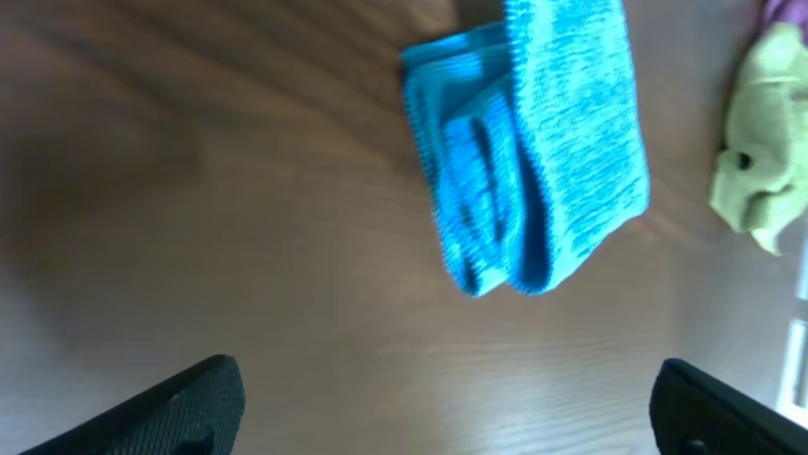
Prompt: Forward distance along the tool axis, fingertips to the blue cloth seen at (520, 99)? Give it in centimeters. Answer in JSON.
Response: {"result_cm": 10.2}

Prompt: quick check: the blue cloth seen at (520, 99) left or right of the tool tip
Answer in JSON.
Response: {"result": "right"}

